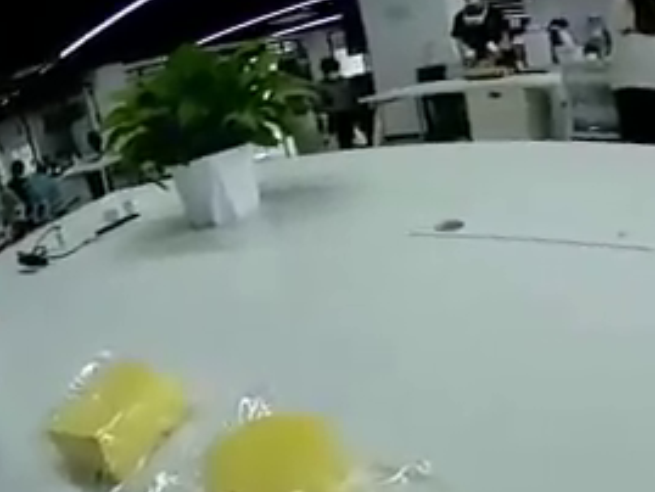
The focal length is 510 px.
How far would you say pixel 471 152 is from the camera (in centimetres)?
106.7

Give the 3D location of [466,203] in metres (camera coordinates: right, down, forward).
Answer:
(0.195, -0.065, 0.714)

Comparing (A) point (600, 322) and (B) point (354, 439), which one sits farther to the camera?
(A) point (600, 322)

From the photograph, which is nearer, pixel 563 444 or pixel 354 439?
pixel 563 444

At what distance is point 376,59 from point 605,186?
200.47 inches

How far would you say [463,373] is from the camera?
33.8 centimetres

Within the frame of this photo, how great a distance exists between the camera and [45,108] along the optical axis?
5981mm

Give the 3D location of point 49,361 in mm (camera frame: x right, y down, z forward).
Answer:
(-335, 121, 541)

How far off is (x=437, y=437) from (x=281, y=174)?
41.25 inches

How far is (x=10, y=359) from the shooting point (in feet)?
1.925

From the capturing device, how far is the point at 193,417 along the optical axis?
1.188ft

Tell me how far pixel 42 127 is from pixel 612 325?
6.867 metres

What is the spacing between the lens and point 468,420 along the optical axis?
29.3 centimetres

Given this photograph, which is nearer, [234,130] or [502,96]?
[234,130]

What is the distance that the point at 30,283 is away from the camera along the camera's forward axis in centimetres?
97.4

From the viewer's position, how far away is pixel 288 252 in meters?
0.673

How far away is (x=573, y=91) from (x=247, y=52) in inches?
107.70

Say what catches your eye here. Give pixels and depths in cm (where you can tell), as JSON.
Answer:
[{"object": "round block", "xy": [278, 483], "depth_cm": 22.4}, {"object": "thin cable", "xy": [541, 237]}, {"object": "square block", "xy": [120, 417], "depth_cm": 31.7}, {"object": "plant", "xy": [213, 105], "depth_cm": 81.6}]
